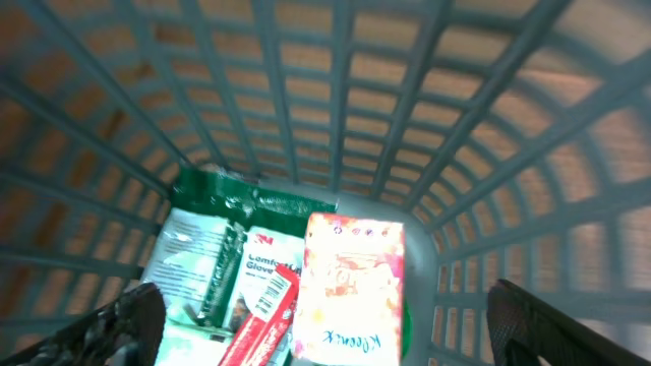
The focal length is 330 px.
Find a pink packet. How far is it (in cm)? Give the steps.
Location: (349, 305)
Edge pixels: (300, 288), (402, 292)
Size in pixels = sqrt((402 - 300)^2 + (292 - 288)^2) = 102 px
True size: about 5.2 cm
Depth = focal length * true size / size in pixels = 330 * 5.2 / 102 = 16.8 cm
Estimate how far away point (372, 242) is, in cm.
17.9
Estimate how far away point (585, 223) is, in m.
0.126
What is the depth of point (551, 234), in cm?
14.3
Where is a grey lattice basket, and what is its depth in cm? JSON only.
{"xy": [451, 113], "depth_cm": 16.3}
